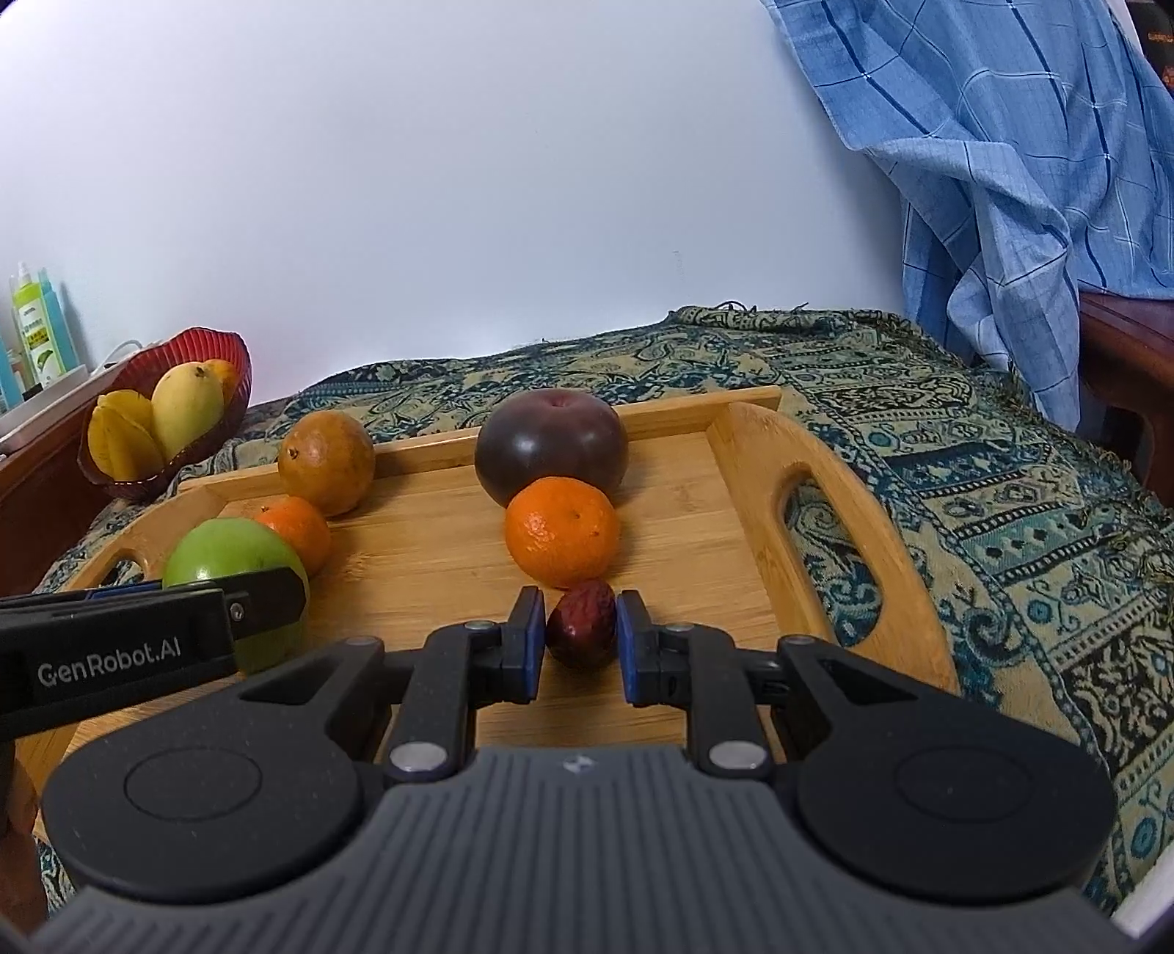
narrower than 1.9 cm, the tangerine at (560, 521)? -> No
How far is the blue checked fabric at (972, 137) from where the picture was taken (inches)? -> 14.1 in
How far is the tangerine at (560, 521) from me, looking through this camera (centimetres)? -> 18.4 cm
